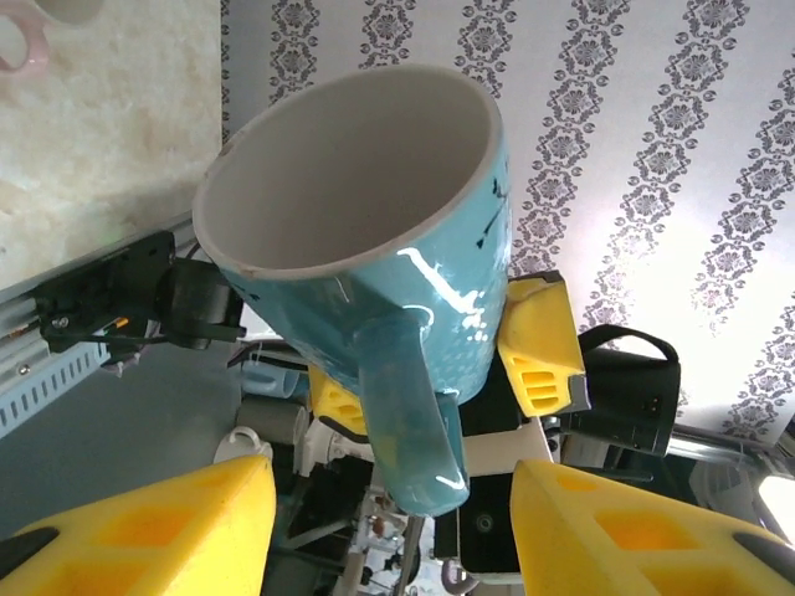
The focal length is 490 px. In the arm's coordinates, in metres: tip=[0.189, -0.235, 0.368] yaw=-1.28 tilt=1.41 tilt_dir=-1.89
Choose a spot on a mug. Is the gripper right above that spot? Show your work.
Mug: at (352, 214)
Where the gripper would land: (393, 480)
Gap right in the image ≈ 0.081 m (as if seen from straight overhead; perspective puts the point's pixel left of the landing spot)
Gap up in the image ≈ -0.023 m (as if seen from straight overhead; perspective puts the point's pixel above the landing spot)
Image right, in the arm's axes = (cos(yaw), sin(yaw)) = (cos(-1.28), sin(-1.28)) = (0.287, -0.958)
Image up, in the arm's axes = (-sin(yaw), cos(yaw)) = (0.958, 0.287)
Move = gap right · image right + gap up · image up = 0.081 · (0.287, -0.958) + (-0.023) · (0.958, 0.287) = (0.001, -0.084) m
Target = tip + move = (0.189, -0.235) + (0.001, -0.084) = (0.190, -0.319) m
Distance to move = √(0.001² + (-0.084)²) = 0.084 m
Lined up (within 0.02 m)? 0.084 ≥ 0.02, so no
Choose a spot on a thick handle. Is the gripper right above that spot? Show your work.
Thick handle: at (415, 440)
Where the gripper would land: (393, 480)
Gap right in the image ≈ 0.008 m
Gap up in the image ≈ 0.003 m
Image right, in the arm's axes = (cos(yaw), sin(yaw)) = (cos(-1.28), sin(-1.28)) = (0.287, -0.958)
Image up, in the arm's axes = (-sin(yaw), cos(yaw)) = (0.958, 0.287)
Move = gap right · image right + gap up · image up = 0.008 · (0.287, -0.958) + 0.003 · (0.958, 0.287) = (0.005, -0.007) m
Target = tip + move = (0.189, -0.235) + (0.005, -0.007) = (0.194, -0.242) m
Distance to move = √(0.005² + (-0.007)²) = 0.009 m
Lined up (within 0.02 m)? 0.009 < 0.02, so yes
